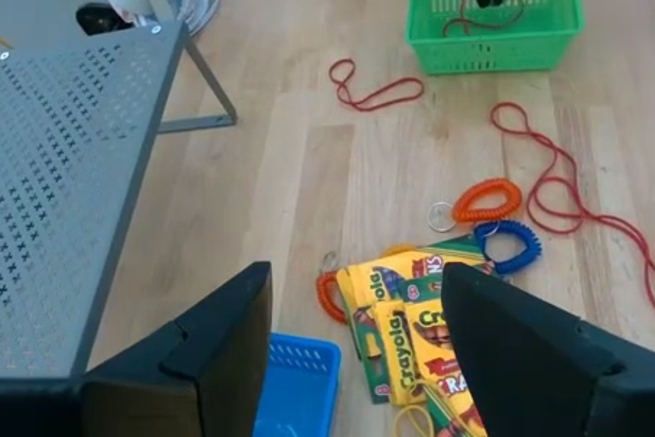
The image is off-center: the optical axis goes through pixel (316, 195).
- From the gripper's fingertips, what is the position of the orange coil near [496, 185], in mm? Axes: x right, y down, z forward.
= [144, -28, 290]
